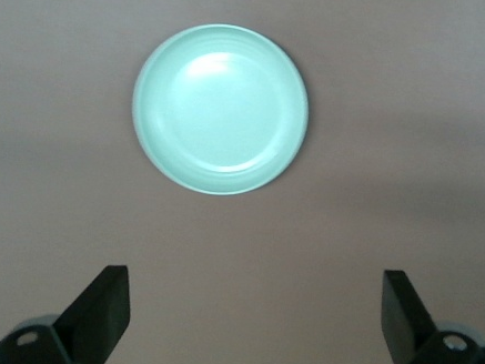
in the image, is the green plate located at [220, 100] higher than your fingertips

yes

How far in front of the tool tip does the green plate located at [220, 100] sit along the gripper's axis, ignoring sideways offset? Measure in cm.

36.2

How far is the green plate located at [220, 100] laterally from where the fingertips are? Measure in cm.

6.7 to the left

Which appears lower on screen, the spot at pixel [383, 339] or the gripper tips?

the spot at pixel [383, 339]

